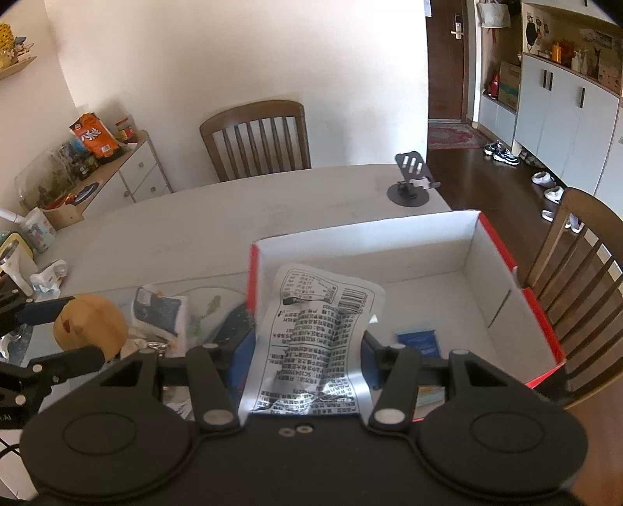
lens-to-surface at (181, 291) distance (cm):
44
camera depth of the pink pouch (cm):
Not in frame
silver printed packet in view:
Yes
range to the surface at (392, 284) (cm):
38
